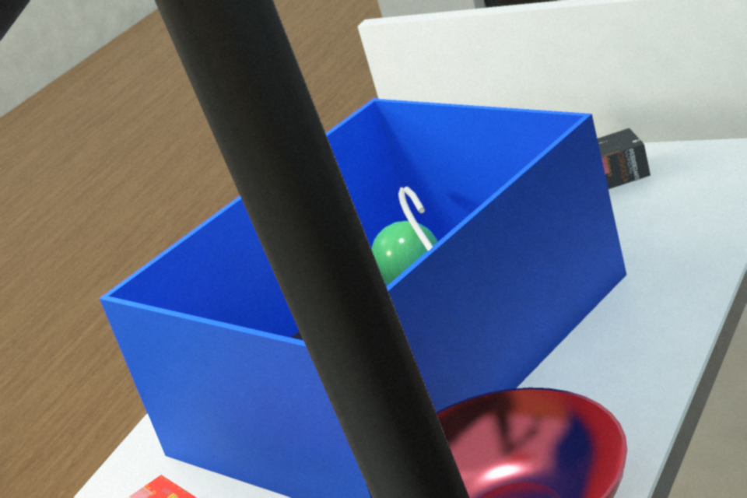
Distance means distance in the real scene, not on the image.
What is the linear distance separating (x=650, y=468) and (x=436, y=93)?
0.753 m

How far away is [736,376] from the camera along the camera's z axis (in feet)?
5.878

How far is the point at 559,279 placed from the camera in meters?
1.277

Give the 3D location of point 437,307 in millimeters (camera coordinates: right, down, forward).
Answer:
(51, 47, 1151)

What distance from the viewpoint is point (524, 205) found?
4.012 ft

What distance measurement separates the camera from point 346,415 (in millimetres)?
844

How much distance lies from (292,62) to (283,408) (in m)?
0.440

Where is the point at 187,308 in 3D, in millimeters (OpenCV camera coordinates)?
(-166, 53, 1294)

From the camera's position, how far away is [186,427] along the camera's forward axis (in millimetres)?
1248

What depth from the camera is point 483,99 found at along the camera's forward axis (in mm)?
1731

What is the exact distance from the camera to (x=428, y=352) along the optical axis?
1.150m

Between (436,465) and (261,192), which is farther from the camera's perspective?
(436,465)

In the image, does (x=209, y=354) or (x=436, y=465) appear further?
(x=209, y=354)

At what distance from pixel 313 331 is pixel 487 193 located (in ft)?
2.053

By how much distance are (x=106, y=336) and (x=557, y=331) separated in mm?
2282

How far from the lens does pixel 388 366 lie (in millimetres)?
826

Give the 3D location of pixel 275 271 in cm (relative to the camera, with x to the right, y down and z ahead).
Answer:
(-5.5, 1.3, 80.6)

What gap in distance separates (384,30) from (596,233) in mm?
529

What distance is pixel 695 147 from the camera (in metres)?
1.549

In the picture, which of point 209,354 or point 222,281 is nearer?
point 209,354

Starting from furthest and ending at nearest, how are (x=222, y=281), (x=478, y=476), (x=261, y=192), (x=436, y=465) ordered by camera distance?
(x=222, y=281)
(x=478, y=476)
(x=436, y=465)
(x=261, y=192)

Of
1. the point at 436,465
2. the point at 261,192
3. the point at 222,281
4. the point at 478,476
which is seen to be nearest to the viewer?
the point at 261,192

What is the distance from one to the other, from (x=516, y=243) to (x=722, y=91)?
0.487 metres
